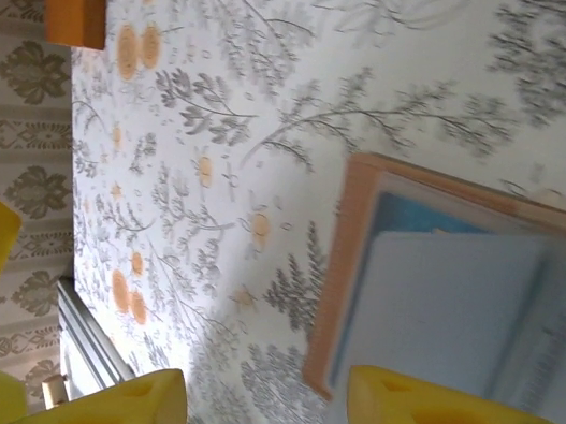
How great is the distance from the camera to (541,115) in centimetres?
11.6

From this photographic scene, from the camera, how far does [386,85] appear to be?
0.493ft

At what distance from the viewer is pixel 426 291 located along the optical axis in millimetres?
145

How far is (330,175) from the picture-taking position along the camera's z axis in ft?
0.568

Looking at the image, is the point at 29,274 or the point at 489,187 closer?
the point at 489,187

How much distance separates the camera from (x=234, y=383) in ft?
0.790

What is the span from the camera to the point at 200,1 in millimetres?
233

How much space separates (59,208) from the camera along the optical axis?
528 millimetres

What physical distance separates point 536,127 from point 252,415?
0.649 feet

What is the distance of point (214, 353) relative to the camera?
10.09 inches

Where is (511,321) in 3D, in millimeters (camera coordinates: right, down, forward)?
(67, 32, 125)

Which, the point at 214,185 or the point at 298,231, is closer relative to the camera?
the point at 298,231

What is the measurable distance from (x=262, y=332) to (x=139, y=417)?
0.153 metres

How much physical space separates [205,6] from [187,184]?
0.101 meters

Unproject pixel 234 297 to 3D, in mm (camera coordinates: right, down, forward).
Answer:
(-27, 48, 233)

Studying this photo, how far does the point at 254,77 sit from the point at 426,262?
0.392ft

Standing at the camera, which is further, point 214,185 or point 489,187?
point 214,185
